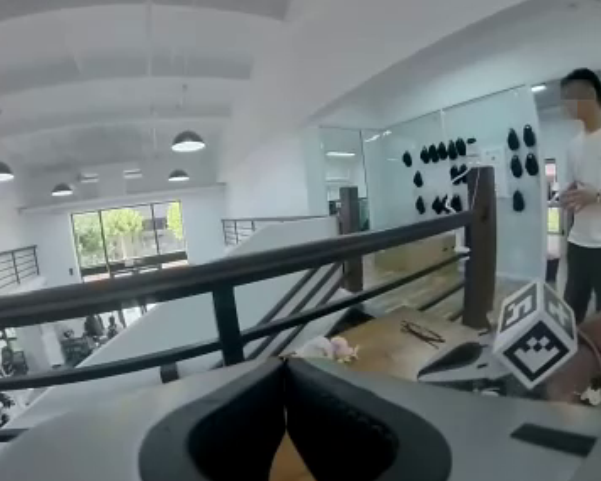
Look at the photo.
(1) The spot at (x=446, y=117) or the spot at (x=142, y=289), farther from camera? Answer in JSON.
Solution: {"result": "spot at (x=446, y=117)"}
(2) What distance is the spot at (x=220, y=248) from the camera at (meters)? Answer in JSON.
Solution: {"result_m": 6.19}
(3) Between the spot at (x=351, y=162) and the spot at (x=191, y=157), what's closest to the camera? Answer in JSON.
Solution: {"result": "spot at (x=351, y=162)"}
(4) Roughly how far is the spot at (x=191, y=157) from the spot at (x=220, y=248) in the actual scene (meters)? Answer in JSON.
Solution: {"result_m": 2.35}
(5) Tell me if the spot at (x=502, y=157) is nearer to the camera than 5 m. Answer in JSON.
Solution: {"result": true}
